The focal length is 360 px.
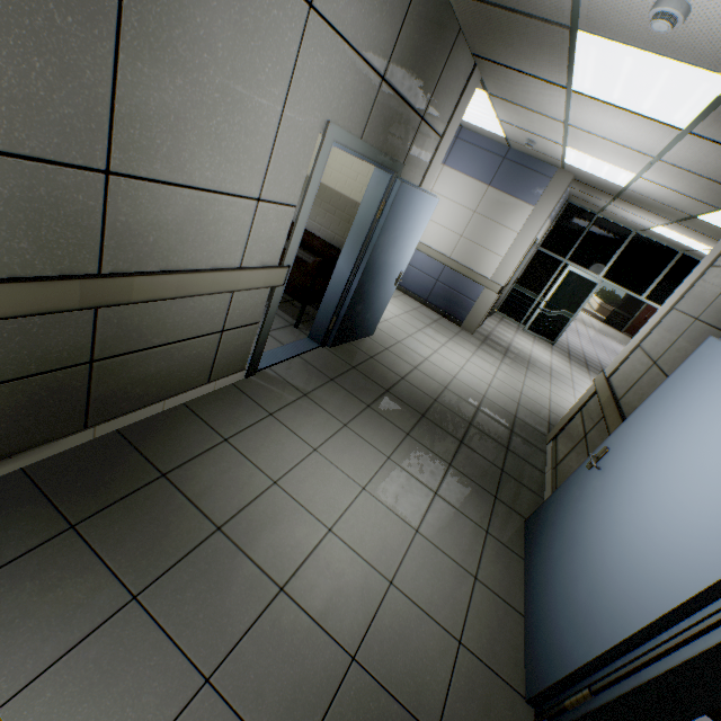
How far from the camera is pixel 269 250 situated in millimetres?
2676

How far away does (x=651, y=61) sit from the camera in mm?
2277

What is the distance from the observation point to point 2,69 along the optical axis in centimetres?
113

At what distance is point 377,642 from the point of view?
1.96 m

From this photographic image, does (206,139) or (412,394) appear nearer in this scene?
(206,139)

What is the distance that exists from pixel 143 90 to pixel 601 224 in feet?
33.9

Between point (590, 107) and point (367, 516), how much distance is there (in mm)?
4118

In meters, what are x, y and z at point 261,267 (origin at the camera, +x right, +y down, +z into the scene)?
(-0.72, -0.68, 2.64)

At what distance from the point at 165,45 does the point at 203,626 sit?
8.34 ft

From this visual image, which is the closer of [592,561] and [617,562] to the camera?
[617,562]

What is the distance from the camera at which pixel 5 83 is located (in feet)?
3.79

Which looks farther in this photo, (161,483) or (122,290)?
(161,483)

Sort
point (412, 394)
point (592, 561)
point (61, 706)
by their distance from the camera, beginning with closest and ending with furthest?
1. point (61, 706)
2. point (592, 561)
3. point (412, 394)

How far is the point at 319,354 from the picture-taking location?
4309 mm

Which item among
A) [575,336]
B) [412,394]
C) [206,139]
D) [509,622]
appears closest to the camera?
[206,139]

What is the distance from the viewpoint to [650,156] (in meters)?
3.82

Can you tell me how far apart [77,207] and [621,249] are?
35.1 feet

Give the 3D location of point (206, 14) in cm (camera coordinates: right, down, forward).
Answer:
(-64, -144, 150)

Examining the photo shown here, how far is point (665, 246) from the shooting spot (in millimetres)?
8438

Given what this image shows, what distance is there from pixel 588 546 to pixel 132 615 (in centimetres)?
252

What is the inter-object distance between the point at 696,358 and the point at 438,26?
3.08m

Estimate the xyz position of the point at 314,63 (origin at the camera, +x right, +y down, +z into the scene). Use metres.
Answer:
(-0.26, -1.71, 2.08)

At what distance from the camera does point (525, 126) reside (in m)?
4.88
